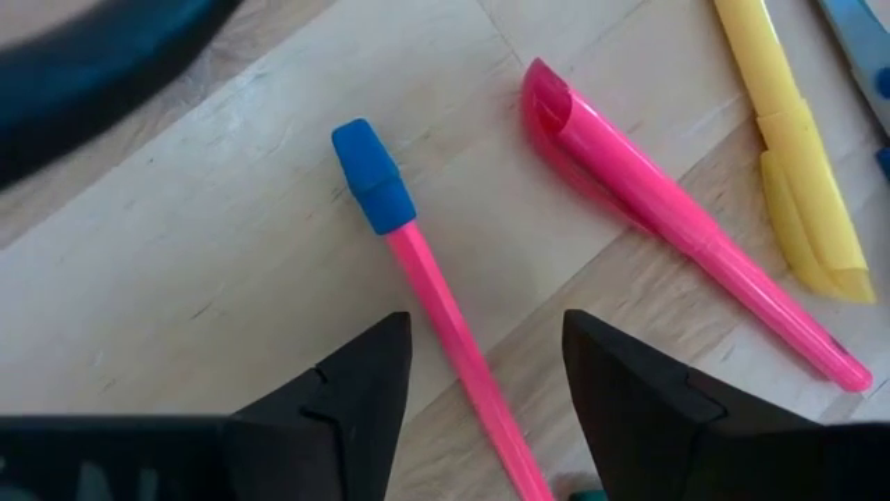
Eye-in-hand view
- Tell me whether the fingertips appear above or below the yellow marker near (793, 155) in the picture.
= Below.
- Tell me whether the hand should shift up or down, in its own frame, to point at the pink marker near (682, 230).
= up
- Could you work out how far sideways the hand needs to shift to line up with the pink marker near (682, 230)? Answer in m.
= right: 0.050
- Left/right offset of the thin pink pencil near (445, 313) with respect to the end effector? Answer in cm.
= left: 1.1
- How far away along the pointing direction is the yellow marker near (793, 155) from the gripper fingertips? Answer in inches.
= 1.1
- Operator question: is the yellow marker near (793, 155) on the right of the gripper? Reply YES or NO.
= YES.
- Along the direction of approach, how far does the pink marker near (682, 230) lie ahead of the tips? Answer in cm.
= 1.4
